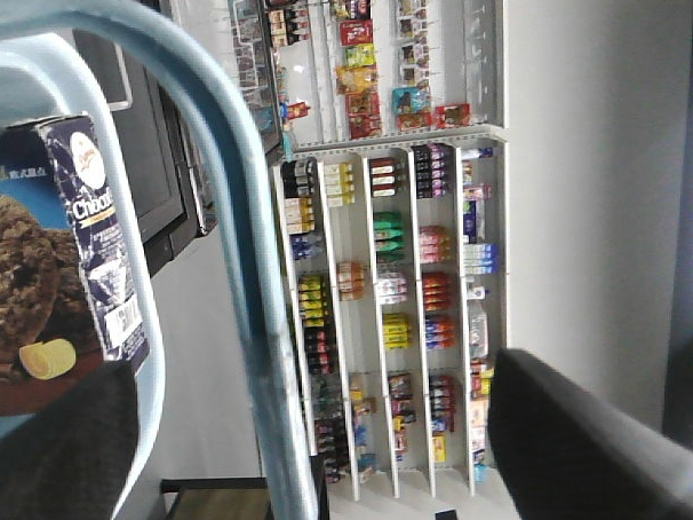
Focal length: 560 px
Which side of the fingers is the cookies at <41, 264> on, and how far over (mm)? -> 108mm left
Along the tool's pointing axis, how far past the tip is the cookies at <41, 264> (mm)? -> 111mm
